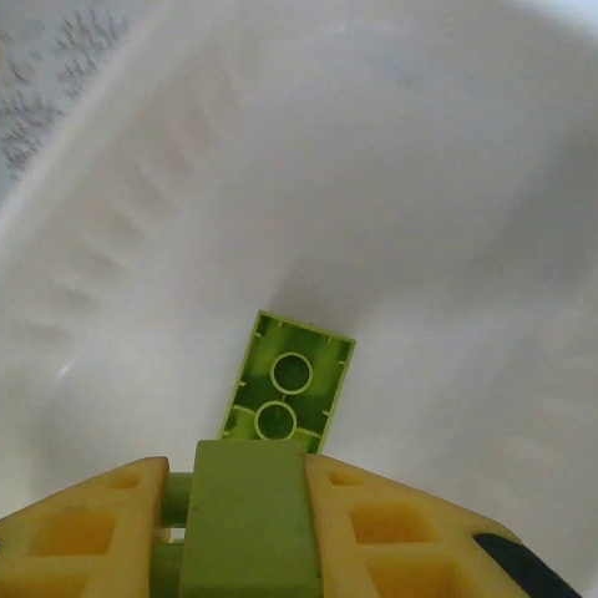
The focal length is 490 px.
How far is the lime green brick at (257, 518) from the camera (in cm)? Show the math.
Physical span ≈ 1.8 cm
Edge pixels: (187, 518), (312, 518)
Apparent span = 312 - 187 = 125 px
Depth = focal length * physical span / apparent span = 490 * 1.8 / 125 = 7.1 cm
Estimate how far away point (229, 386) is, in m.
0.17
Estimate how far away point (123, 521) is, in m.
0.07
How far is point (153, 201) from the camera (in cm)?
17.6
